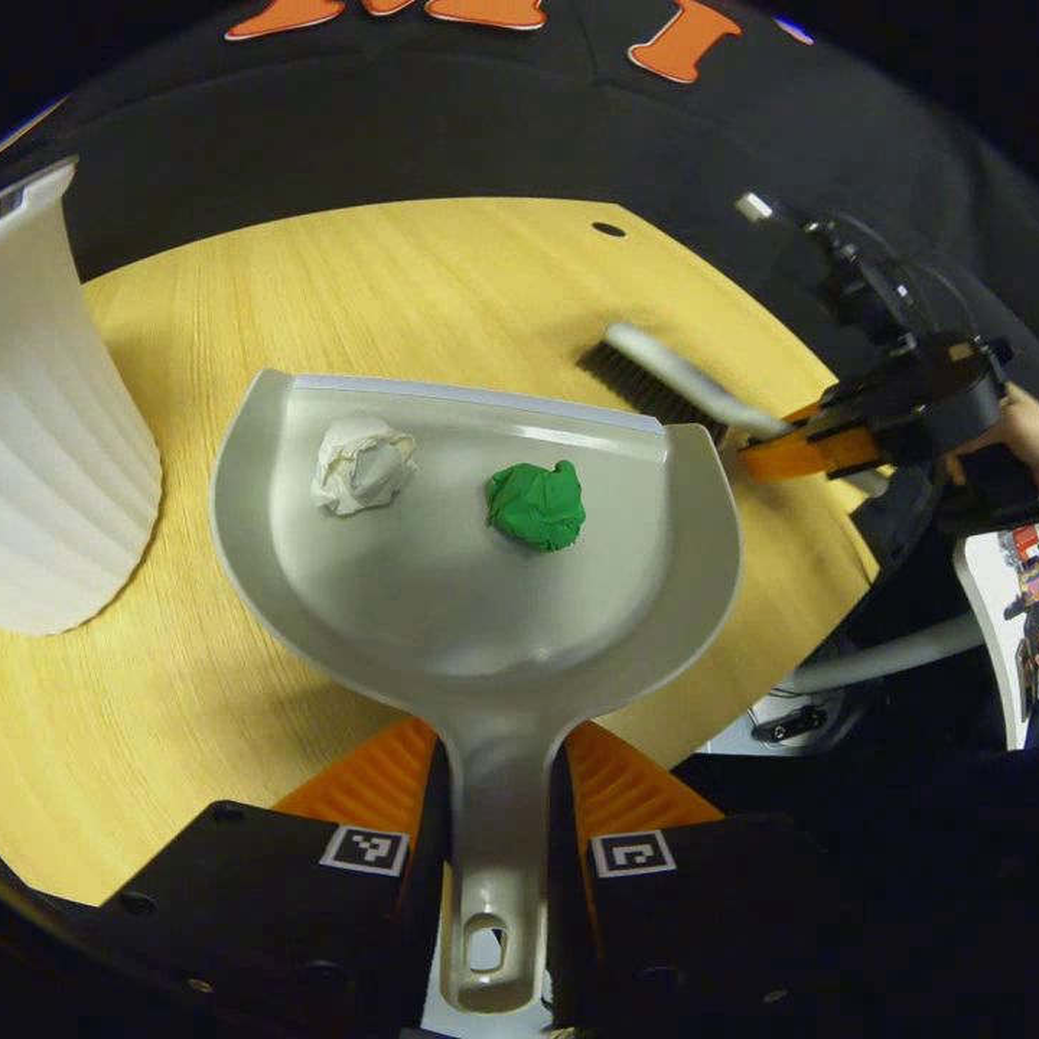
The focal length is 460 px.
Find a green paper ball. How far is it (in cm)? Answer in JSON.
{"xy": [537, 504], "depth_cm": 17.1}
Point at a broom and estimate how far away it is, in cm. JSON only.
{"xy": [674, 378], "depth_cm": 28.0}
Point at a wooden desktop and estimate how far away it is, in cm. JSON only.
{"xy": [378, 274], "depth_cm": 35.7}
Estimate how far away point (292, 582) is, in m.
0.154
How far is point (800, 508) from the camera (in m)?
0.296
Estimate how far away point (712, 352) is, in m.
0.380
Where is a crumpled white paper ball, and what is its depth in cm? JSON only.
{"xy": [360, 463], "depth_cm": 16.5}
